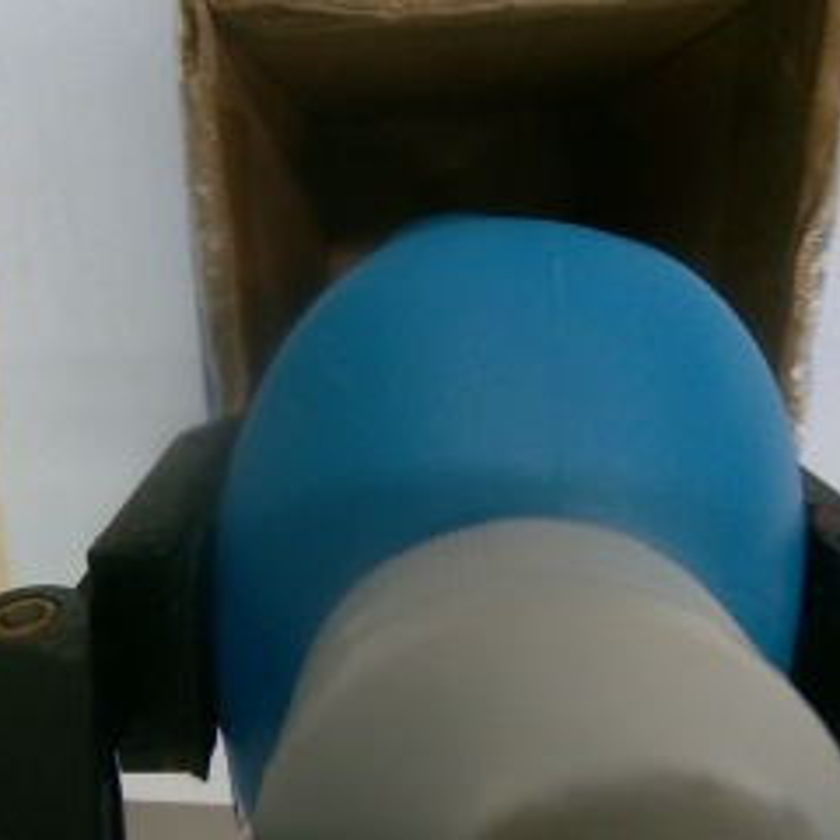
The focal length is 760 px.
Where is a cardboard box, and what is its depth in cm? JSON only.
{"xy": [631, 117], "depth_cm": 20.9}
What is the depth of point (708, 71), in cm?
15.5
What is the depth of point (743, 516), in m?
0.074
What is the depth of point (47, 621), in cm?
6.8
